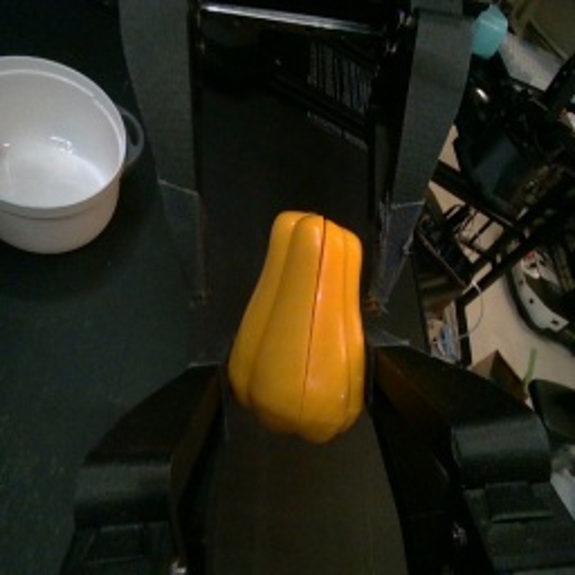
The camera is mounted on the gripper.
camera-to-spot at (129,252) distance - 33 cm
the white round dish located at (59,149) ↔ the spot at (331,459) distance - 34 cm
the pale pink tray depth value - pale pink tray not found
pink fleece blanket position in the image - can't see any pink fleece blanket
measured distance the spot at (533,324) to the spot at (142,270) - 205 cm
